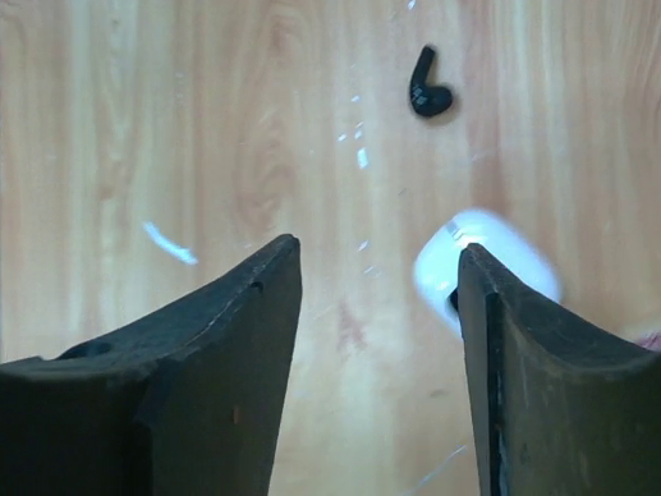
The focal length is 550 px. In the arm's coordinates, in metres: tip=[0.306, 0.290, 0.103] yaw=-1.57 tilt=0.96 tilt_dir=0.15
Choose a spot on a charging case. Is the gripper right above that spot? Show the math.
Charging case: pixel (474, 226)
Going straight down, the gripper lands at: (424, 243)
Offset right in the image ≈ 0.021 m
Offset up in the image ≈ 0.006 m
Image right, in the arm's axes = (cos(yaw), sin(yaw)) = (cos(-1.57), sin(-1.57)) = (0.001, -1.000)
Image up, in the arm's axes = (-sin(yaw), cos(yaw)) = (1.000, 0.001)
Move = offset right · image right + offset up · image up = 0.021 · (0.001, -1.000) + 0.006 · (1.000, 0.001) = (0.006, -0.021) m
Goal = tip + move = (0.306, 0.290) + (0.006, -0.021) = (0.312, 0.269) m
Length of the move = √(0.006² + (-0.021)²) = 0.022 m
Lined up (within 0.02 m)? 0.022 ≥ 0.02, so no
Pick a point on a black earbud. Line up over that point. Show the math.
Black earbud: pixel (430, 96)
Going straight down, the gripper lands at: (424, 243)
Offset right in the image ≈ 0.003 m
Offset up in the image ≈ 0.059 m
Image right, in the arm's axes = (cos(yaw), sin(yaw)) = (cos(-1.57), sin(-1.57)) = (0.001, -1.000)
Image up, in the arm's axes = (-sin(yaw), cos(yaw)) = (1.000, 0.001)
Move = offset right · image right + offset up · image up = 0.003 · (0.001, -1.000) + 0.059 · (1.000, 0.001) = (0.059, -0.003) m
Goal = tip + move = (0.306, 0.290) + (0.059, -0.003) = (0.365, 0.287) m
Length of the move = √(0.059² + (-0.003)²) = 0.059 m
Lined up before the move (within 0.02 m)? 0.059 ≥ 0.02, so no
